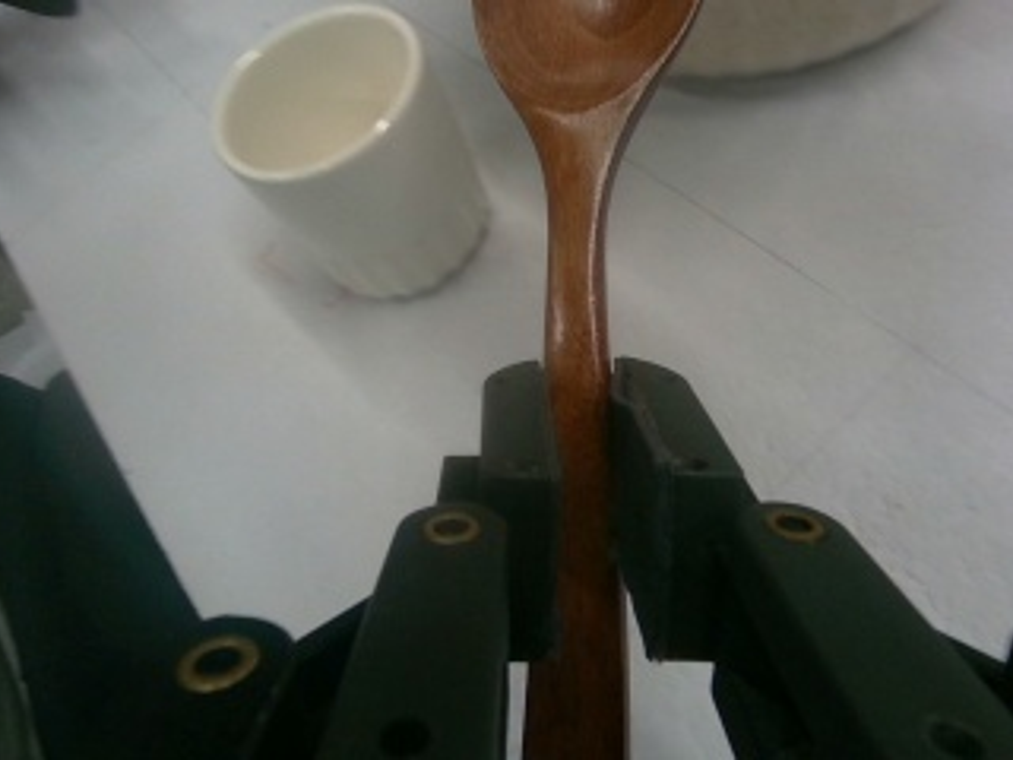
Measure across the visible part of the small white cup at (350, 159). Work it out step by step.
Real span ≈ 5.7 cm
Edge pixels: (265, 199), (452, 112)
Apparent span = √((452 − 265)² + (199 − 112)²) = 206 px
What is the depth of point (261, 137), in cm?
20.4
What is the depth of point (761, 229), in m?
0.211
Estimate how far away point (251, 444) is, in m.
0.229
